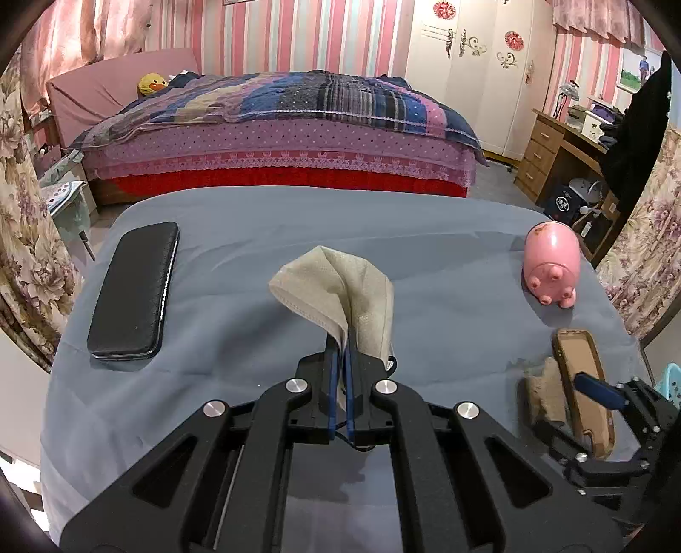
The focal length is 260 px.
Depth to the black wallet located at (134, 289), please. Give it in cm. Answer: 18.1 centimeters
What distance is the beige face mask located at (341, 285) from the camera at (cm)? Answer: 13.2 centimeters
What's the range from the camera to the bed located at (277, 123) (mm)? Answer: 899 millimeters
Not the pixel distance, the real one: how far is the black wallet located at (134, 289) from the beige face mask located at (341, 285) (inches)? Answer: 7.5 inches
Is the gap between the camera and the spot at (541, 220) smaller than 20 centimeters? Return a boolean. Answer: false
